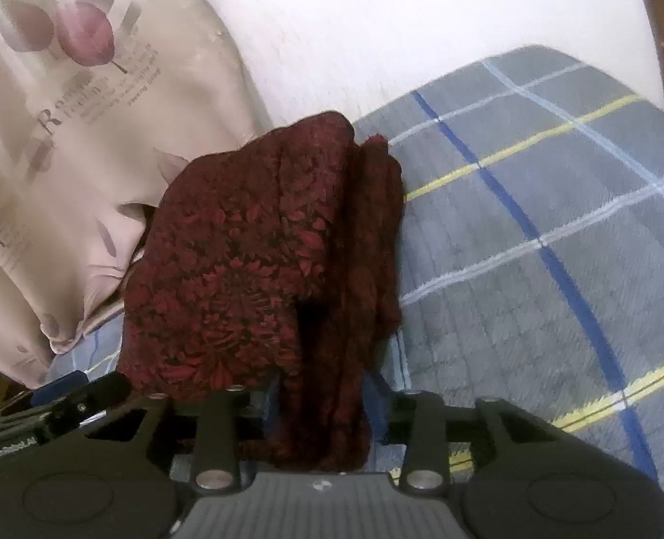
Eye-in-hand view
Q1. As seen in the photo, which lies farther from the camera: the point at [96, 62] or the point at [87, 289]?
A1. Of the point at [96, 62] and the point at [87, 289], the one farther from the camera is the point at [87, 289].

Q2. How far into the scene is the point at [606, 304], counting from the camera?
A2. Measured from the camera, the point at [606, 304] is 5.6 inches away.

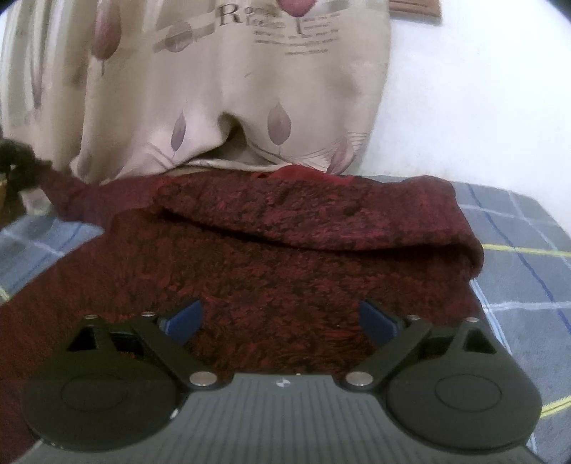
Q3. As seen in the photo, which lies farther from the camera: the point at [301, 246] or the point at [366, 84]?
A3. Of the point at [301, 246] and the point at [366, 84], the one farther from the camera is the point at [366, 84].

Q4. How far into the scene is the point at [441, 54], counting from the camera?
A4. Measured from the camera, the point at [441, 54] is 12.8 inches away.

